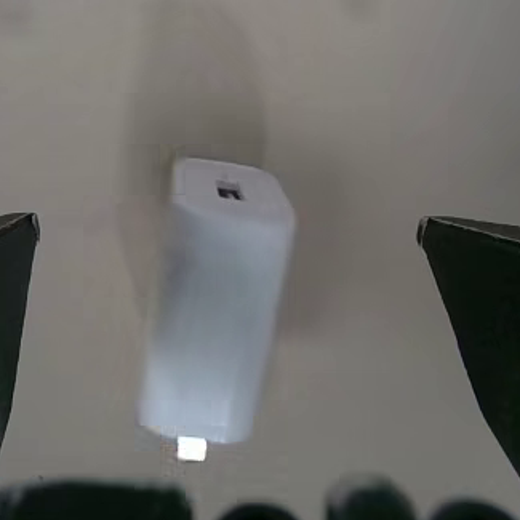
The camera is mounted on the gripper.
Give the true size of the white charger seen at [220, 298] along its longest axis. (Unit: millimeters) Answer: I'd guess 55 millimeters.
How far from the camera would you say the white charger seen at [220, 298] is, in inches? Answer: The white charger seen at [220, 298] sits about 4.6 inches away.
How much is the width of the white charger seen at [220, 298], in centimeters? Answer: Something like 2.3 centimeters.
